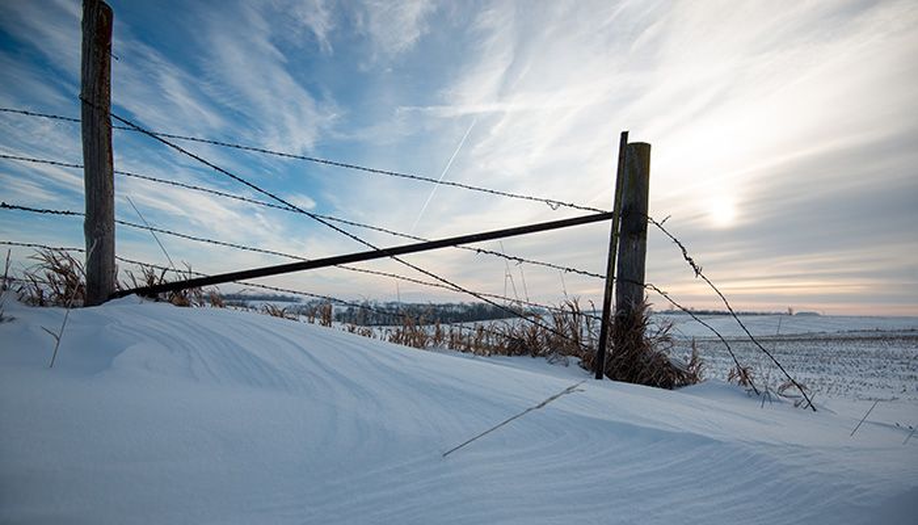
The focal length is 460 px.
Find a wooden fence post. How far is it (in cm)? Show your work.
Pixel: (610, 263)
Endpoints: (599, 378), (623, 131)
Size in pixels = √((623 − 599)² + (378 − 131)²) = 248 px
Real size ≈ 120.0 cm
Distance = focal length × real size / size in pixels = 460 × 120.0 / 248 = 222.6 cm
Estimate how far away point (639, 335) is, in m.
2.740
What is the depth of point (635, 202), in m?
2.636
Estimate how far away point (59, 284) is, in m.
2.579
